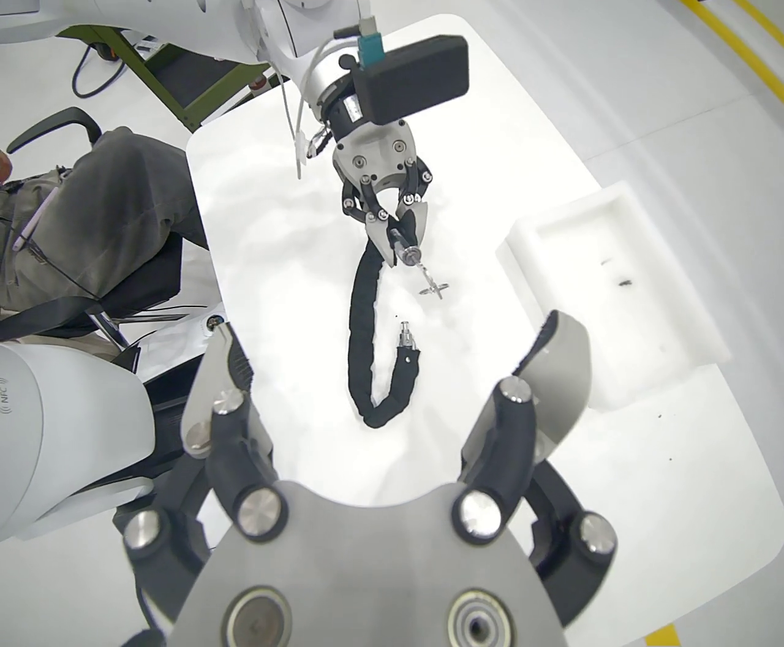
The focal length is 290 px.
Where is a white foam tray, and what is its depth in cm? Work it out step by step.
Position in the image: (595, 259)
Endpoints: (557, 208), (660, 387)
Apparent span = √((660 - 557)² + (387 - 208)²) = 207 px
Actual span ≈ 26.1 cm
Distance from the camera = focal length · actual span / apparent span = 290 · 26.1 / 207 = 36.6 cm
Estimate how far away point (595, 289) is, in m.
0.38
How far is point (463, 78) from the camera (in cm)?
17.5
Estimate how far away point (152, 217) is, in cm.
57.2
